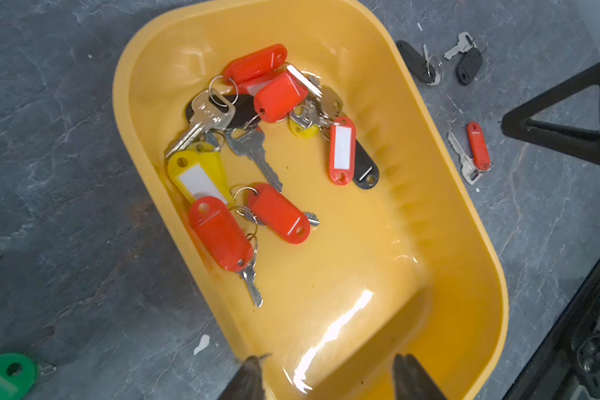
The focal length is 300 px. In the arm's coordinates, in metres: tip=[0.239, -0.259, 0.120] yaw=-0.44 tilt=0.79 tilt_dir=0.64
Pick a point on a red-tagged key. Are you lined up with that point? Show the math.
Red-tagged key: pixel (270, 206)
Where the gripper would land, going straight down: (253, 316)
Offset right in the image ≈ 0.006 m
Offset up in the image ≈ 0.066 m
Image right, in the arm's axes = (cos(yaw), sin(yaw)) = (cos(-0.44), sin(-0.44)) = (0.905, -0.426)
Image up, in the arm's axes = (-sin(yaw), cos(yaw)) = (0.426, 0.905)
Move = offset right × image right + offset up × image up = 0.006 × (0.905, -0.426) + 0.066 × (0.426, 0.905) = (0.034, 0.057) m
New position = tip + move = (0.239, -0.259) + (0.034, 0.057) = (0.273, -0.202) m
Distance to move = √(0.034² + 0.057²) = 0.066 m
Lined up (within 0.02 m)? 0.066 ≥ 0.02, so no
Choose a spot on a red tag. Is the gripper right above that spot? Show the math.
Red tag: pixel (342, 148)
Where the gripper would land, going straight down: (253, 316)
Offset right in the image ≈ 0.058 m
Offset up in the image ≈ 0.110 m
Image right, in the arm's axes = (cos(yaw), sin(yaw)) = (cos(-0.44), sin(-0.44)) = (0.905, -0.426)
Image up, in the arm's axes = (-sin(yaw), cos(yaw)) = (0.426, 0.905)
Move = offset right × image right + offset up × image up = 0.058 × (0.905, -0.426) + 0.110 × (0.426, 0.905) = (0.099, 0.075) m
New position = tip + move = (0.239, -0.259) + (0.099, 0.075) = (0.338, -0.184) m
Distance to move = √(0.099² + 0.075²) = 0.124 m
Lined up (within 0.02 m)? 0.124 ≥ 0.02, so no
